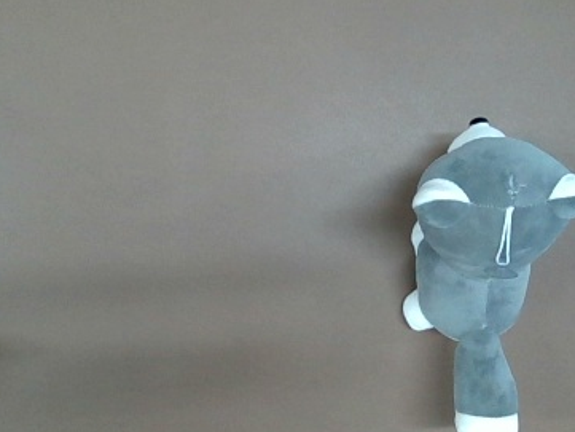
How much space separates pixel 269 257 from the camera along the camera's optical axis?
0.60m

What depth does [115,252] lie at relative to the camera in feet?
2.00

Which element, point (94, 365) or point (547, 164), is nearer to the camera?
point (547, 164)

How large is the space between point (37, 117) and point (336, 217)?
30.2 centimetres

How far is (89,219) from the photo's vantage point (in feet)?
2.00

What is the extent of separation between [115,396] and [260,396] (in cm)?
14.4

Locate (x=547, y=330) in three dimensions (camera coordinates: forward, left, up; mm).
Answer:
(595, -260, -115)

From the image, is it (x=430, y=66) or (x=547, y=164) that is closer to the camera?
(x=547, y=164)

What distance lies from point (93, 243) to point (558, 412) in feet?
1.62

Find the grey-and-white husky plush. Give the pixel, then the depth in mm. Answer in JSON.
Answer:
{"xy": [494, 263], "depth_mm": 465}

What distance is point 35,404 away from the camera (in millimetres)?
619

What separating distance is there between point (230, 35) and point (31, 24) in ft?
0.62

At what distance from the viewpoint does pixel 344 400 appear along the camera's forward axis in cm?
60.6

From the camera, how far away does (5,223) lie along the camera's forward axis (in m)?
0.61

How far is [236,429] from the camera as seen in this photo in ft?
2.01

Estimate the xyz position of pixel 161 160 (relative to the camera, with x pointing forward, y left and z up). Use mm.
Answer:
(605, 120, 53)

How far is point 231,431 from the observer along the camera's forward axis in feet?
2.01
